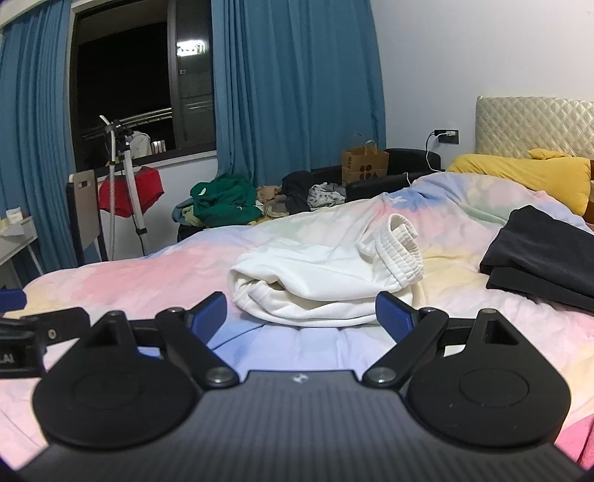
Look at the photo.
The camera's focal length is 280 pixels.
Looking at point (196, 118) and point (538, 220), the camera sits closer to point (538, 220).
The actual distance between point (196, 118) and point (466, 304) is close to 2.07 m.
The photo places point (157, 89) at a depth of 1.71 m.
In this image, the depth of point (466, 304) is roughly 0.42 m.
